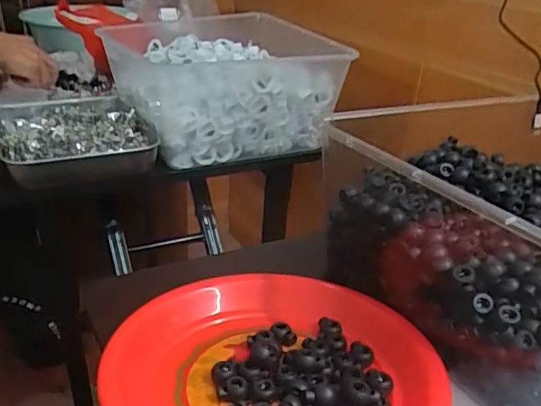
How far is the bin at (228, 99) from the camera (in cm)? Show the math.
Edges: (114, 81), (359, 55)
Actual size ~ 38.3 cm
Size in pixels = sqrt((359 - 114)**2 + (81 - 55)**2) = 246 px
Focal length ~ 530 px
Depth = focal length * actual size / size in pixels = 530 * 38.3 / 246 = 82.5 cm
